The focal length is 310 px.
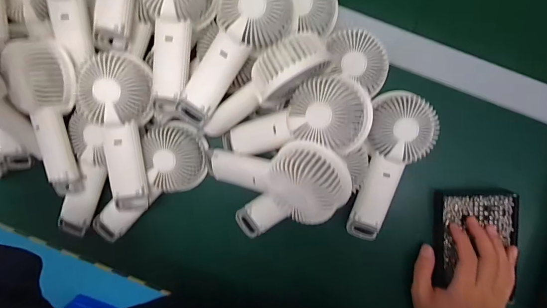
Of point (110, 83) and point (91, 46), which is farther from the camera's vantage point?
point (91, 46)

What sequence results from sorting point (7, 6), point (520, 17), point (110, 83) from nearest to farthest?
point (110, 83) → point (7, 6) → point (520, 17)

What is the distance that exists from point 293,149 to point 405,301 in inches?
10.26

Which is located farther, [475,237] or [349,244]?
[349,244]

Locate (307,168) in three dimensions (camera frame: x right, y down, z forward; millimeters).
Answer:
(35, 14, 318)

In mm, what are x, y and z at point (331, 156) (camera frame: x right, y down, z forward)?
(58, 2, 318)

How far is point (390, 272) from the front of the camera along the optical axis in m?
0.422

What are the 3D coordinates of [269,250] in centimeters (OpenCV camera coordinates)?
(-0.6, 14.6, 47.2)

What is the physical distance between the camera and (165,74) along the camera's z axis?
353 mm

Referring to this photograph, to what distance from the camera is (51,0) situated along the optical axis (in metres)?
0.348

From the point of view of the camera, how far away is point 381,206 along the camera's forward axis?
383 mm

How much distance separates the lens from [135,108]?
0.349 meters

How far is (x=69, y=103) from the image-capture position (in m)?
0.368

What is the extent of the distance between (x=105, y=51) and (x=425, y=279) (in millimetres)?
480

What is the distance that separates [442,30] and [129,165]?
0.766 metres

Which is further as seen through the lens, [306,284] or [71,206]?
[306,284]

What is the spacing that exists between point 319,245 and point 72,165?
1.136 feet

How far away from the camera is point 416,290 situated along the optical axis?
1.280 ft

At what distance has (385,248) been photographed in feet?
1.394

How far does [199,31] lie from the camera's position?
0.365 metres

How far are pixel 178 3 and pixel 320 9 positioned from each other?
15.5 cm

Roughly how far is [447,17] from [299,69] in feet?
2.082

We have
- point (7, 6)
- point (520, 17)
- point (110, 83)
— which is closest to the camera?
point (110, 83)
